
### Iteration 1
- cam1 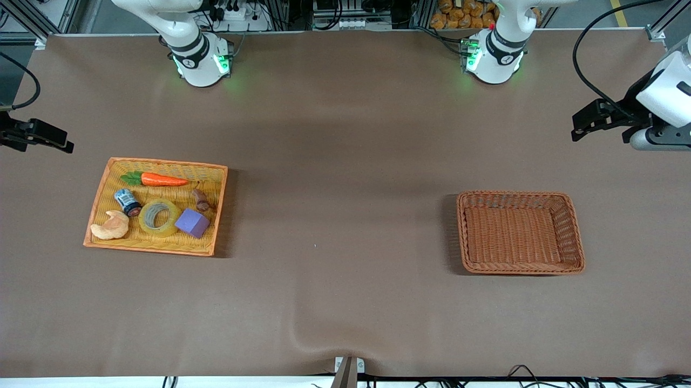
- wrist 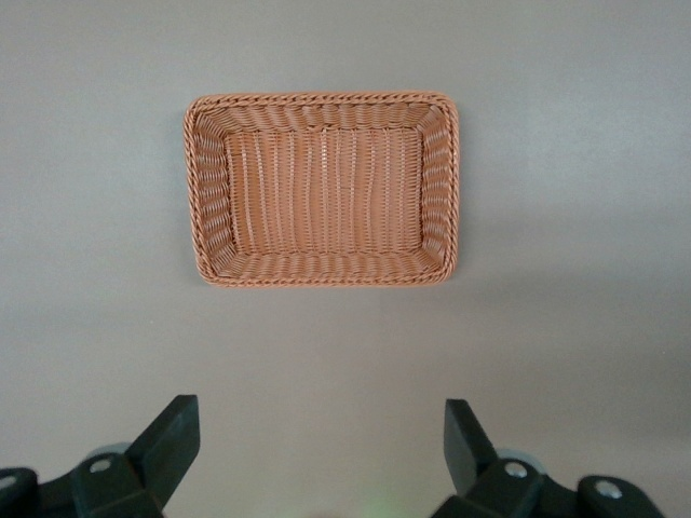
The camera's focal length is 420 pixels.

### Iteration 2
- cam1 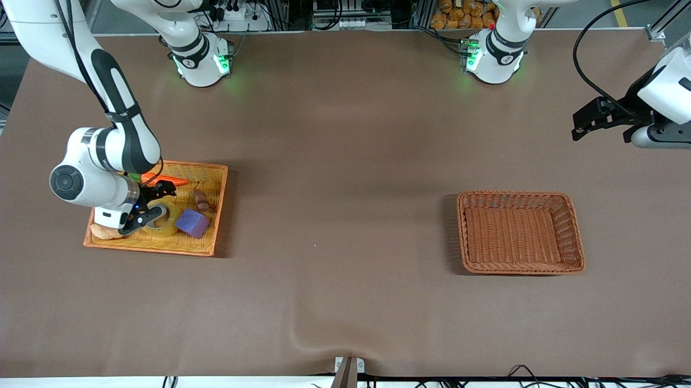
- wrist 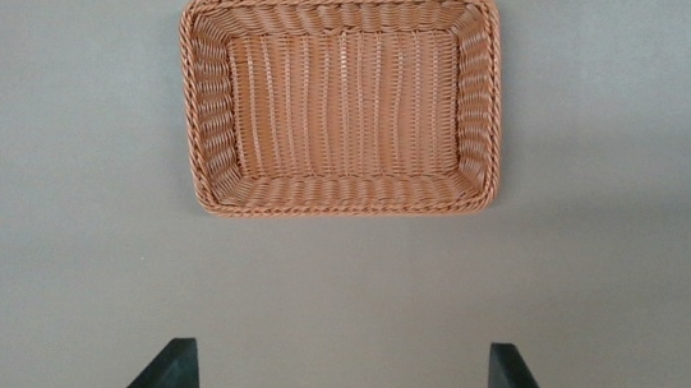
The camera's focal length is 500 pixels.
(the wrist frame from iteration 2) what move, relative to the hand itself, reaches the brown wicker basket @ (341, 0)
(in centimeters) Left by 3 cm, then up by 22 cm, then forward by 38 cm.
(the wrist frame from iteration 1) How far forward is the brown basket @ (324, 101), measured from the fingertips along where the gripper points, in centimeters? 37 cm.
